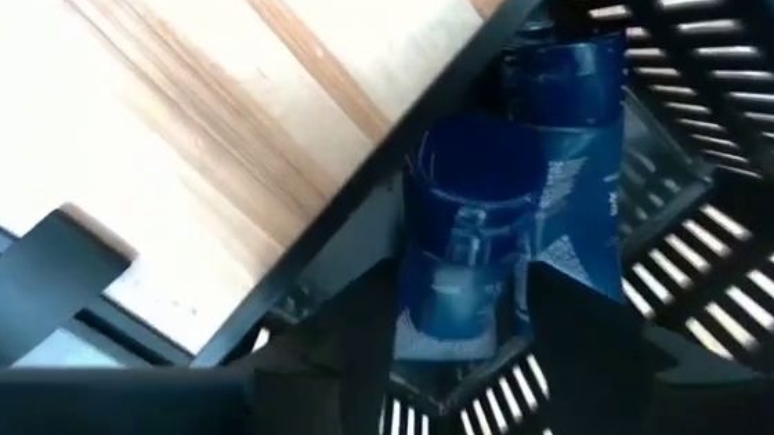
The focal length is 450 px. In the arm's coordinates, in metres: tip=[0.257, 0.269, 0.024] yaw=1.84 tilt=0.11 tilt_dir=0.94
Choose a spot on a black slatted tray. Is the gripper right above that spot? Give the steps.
Black slatted tray: pixel (724, 158)
Going straight down, the gripper lands at: (464, 278)
Offset right in the picture ≈ 0.079 m
Offset up in the picture ≈ 0.020 m
Picture right, in the arm's axes = (cos(yaw), sin(yaw)) = (cos(1.84), sin(1.84)) = (-0.266, 0.964)
Picture up, in the arm's axes = (-sin(yaw), cos(yaw)) = (-0.964, -0.266)
Move = offset right * picture right + offset up * picture up = 0.079 * (-0.266, 0.964) + 0.020 * (-0.964, -0.266) = (-0.040, 0.071) m
Goal = tip + move = (0.257, 0.269) + (-0.040, 0.071) = (0.217, 0.340) m
Distance to move = sqrt((-0.040)^2 + 0.071^2) = 0.081 m
Lined up (within 0.02 m)? 0.081 >= 0.02, so no
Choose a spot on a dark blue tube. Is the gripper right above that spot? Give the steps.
Dark blue tube: pixel (460, 240)
Going straight down, the gripper lands at: (464, 278)
Offset right in the picture ≈ -0.003 m
Offset up in the picture ≈ 0.016 m
Picture right, in the arm's axes = (cos(yaw), sin(yaw)) = (cos(1.84), sin(1.84)) = (-0.266, 0.964)
Picture up, in the arm's axes = (-sin(yaw), cos(yaw)) = (-0.964, -0.266)
Move = offset right * picture right + offset up * picture up = -0.003 * (-0.266, 0.964) + 0.016 * (-0.964, -0.266) = (-0.015, -0.007) m
Goal = tip + move = (0.257, 0.269) + (-0.015, -0.007) = (0.242, 0.262) m
Distance to move = sqrt((-0.015)^2 + (-0.007)^2) = 0.017 m
Lined up (within 0.02 m)? 0.017 < 0.02, so yes
